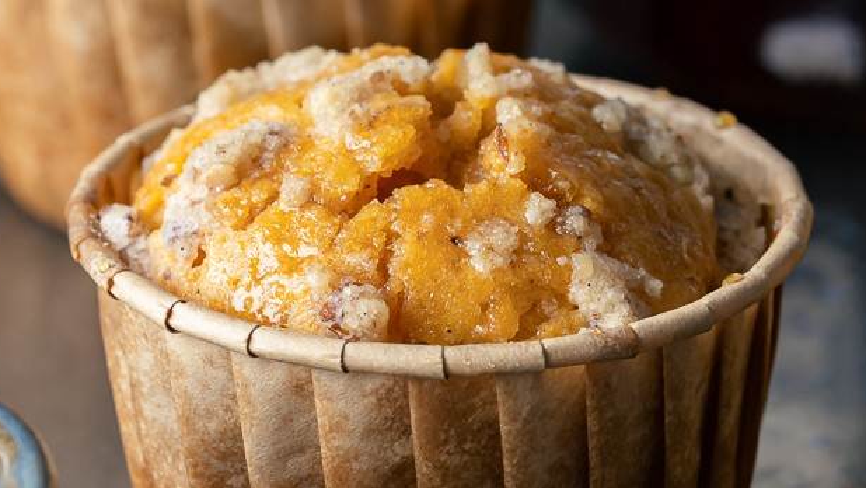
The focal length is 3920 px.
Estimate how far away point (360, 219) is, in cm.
39.0
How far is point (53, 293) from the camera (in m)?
0.487
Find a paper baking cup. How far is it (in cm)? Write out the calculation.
Position in the image: (443, 457)
Endpoints: (133, 477), (751, 439)
Apparent size = √((751 − 133)² + (477 − 439)²) = 619 px
Actual size ≈ 6.2 cm
Depth = focal length × actual size ÷ apparent size = 3920 × 6.2 ÷ 619 = 39.3 cm
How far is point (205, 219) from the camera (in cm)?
39.7
